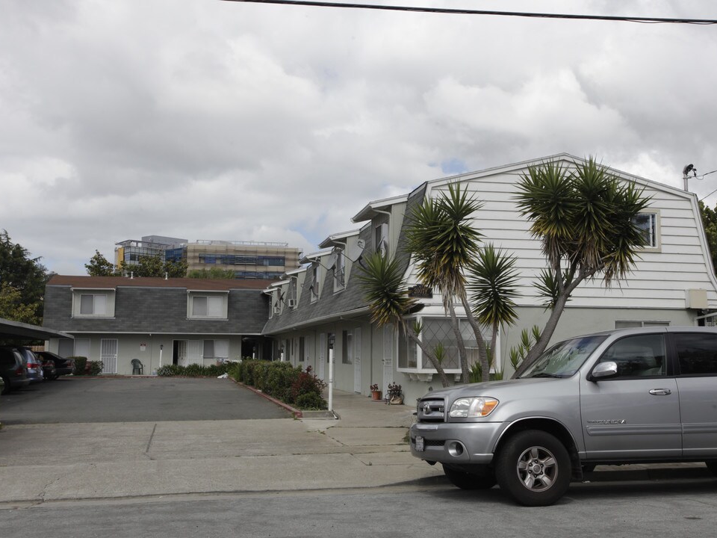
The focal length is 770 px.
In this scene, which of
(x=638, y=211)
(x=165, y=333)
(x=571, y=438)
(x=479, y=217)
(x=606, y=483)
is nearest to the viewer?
(x=571, y=438)

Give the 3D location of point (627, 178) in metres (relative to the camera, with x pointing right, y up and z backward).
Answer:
(6.75, 2.28, -19.19)

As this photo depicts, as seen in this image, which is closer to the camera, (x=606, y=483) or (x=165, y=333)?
(x=606, y=483)

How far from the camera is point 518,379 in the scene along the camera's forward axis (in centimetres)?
891

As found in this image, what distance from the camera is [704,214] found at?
36567 millimetres

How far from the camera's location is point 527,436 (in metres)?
7.97

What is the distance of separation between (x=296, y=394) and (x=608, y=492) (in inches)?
420

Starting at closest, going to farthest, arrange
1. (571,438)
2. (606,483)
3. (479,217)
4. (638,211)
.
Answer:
1. (571,438)
2. (606,483)
3. (638,211)
4. (479,217)

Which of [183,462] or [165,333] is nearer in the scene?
[183,462]

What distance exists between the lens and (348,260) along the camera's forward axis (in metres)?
24.3

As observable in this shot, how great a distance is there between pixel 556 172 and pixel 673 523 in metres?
6.46

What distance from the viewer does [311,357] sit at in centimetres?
3212

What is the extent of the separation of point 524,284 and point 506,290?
6165 mm

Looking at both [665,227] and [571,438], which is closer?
[571,438]

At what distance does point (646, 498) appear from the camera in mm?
8537

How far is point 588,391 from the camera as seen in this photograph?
8.20 m

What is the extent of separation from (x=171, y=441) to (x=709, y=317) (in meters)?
14.4

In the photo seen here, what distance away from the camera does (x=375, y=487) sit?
9475 mm

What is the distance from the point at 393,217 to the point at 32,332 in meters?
13.4

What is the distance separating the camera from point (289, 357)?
38142 millimetres

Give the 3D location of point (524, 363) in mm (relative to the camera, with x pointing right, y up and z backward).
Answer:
(2502, -1422, -11538)

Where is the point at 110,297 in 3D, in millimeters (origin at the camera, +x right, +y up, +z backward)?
(-13889, -1609, -43186)

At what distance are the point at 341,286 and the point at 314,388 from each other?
21.9ft
